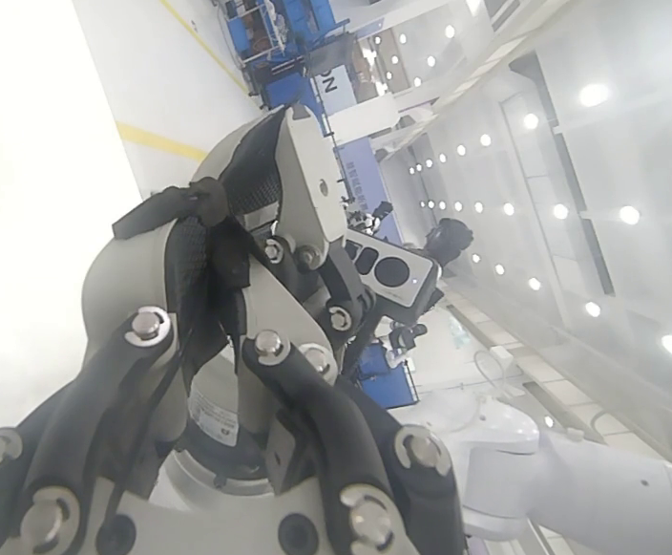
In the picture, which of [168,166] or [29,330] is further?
[168,166]

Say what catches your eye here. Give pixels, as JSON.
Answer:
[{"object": "zip tie", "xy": [170, 208]}]

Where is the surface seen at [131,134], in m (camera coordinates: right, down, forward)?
(-1.056, -0.748, 1.954)

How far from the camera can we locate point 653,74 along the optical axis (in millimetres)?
7688

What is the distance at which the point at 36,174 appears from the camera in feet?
1.209

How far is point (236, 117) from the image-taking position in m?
4.608

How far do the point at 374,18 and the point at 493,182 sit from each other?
519.2 centimetres

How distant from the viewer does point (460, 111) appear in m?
10.264

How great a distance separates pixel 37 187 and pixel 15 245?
0.078 m

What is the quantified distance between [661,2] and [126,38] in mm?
7961

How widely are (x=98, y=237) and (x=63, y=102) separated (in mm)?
176

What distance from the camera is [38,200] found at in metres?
0.365

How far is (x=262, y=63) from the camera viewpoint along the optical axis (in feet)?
20.221

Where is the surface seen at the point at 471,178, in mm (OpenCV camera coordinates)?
(2805, -2313, 10540)

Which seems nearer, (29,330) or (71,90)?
(29,330)

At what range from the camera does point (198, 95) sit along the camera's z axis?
10.841ft

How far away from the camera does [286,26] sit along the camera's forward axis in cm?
600.7
